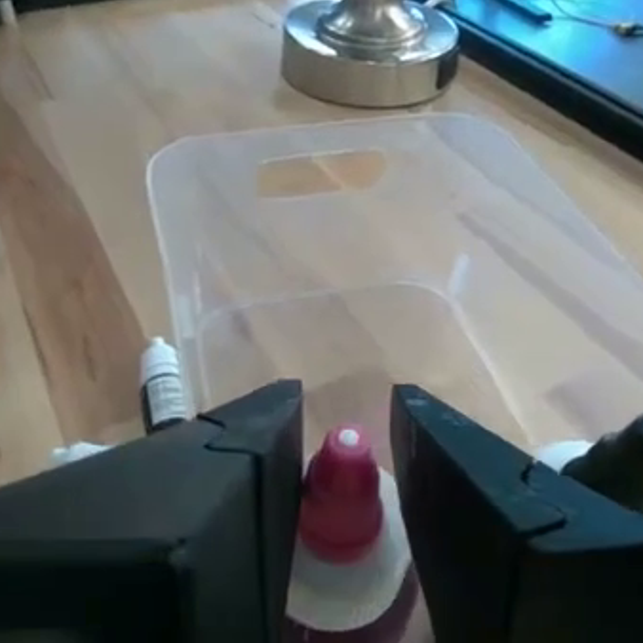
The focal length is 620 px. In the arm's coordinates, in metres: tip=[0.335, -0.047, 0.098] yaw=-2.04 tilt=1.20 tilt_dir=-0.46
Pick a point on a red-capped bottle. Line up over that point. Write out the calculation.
Red-capped bottle: at (339, 482)
Spot straight below the gripper: (342, 638)
Error right in the picture ≈ -0.004 m
Error up in the picture ≈ -0.020 m (measured parallel to the ground, though from here the point appears above the landing spot)
Picture right, in the arm's axes = (cos(yaw), sin(yaw)) = (cos(-2.04), sin(-2.04)) = (-0.452, -0.892)
Picture up, in the arm's axes = (-sin(yaw), cos(yaw)) = (0.892, -0.452)
Move = error right × picture right + error up × picture up = -0.004 × (-0.452, -0.892) + (-0.020) × (0.892, -0.452) = (-0.016, 0.013) m
Goal = tip + move = (0.335, -0.047) + (-0.016, 0.013) = (0.319, -0.034) m
Distance to move = √((-0.016)² + 0.013²) = 0.021 m
Lined up before moving (within 0.02 m)? 0.021 ≥ 0.02, so no
